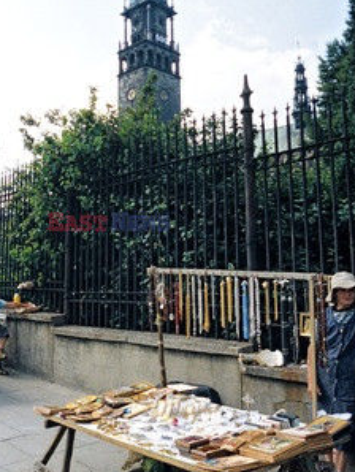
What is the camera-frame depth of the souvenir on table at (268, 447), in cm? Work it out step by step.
Opposite edges: (239, 449), (300, 449)
Real size parallel to the image plane ≈ 32.0 cm
Size in pixels = 300 - 239 = 61 px
Focal length ≈ 480 px
Distance = focal length * real size / size in pixels = 480 * 32.0 / 61 = 251.8 cm
